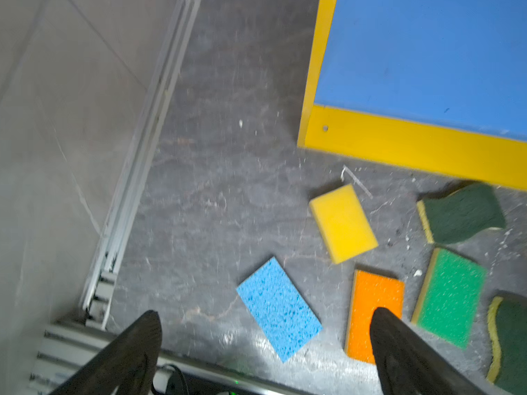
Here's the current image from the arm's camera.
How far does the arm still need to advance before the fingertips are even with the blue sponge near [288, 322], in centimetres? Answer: 16.8 centimeters
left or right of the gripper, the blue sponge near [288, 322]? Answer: right
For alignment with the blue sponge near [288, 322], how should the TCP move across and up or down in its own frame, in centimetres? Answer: right by 3.6 centimeters, down by 23.0 centimeters
